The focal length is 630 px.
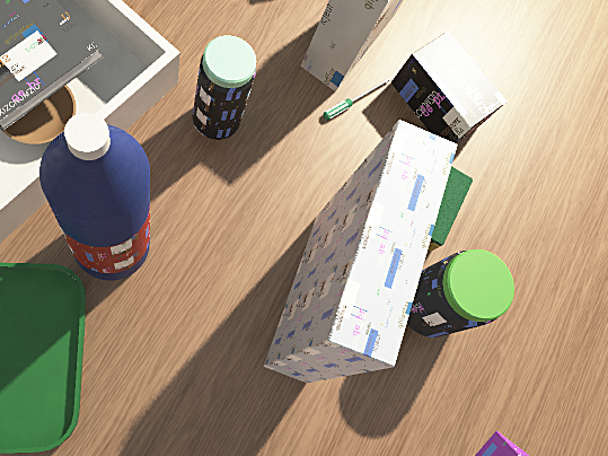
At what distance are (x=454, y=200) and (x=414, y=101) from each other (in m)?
0.15

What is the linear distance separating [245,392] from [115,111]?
351mm

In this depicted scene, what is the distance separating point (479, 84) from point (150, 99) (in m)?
0.42

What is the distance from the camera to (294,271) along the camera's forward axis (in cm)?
77.3

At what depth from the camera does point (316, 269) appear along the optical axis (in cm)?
64.5

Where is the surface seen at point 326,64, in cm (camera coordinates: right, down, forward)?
(2.9, -21.0, 81.9)

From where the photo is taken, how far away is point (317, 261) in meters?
0.66

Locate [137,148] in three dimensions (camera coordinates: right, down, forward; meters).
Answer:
(-0.137, -0.065, 0.514)

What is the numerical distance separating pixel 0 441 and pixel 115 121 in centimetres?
36.9

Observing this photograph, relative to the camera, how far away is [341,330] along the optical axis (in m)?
0.48

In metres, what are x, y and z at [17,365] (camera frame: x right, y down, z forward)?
(-0.309, 0.148, 0.668)

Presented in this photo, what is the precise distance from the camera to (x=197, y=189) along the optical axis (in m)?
0.77

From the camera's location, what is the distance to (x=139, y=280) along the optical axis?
72.6 centimetres

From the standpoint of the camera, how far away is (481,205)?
2.820 ft

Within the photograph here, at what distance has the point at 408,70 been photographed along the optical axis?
0.83 m

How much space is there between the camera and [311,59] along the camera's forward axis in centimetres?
82.7
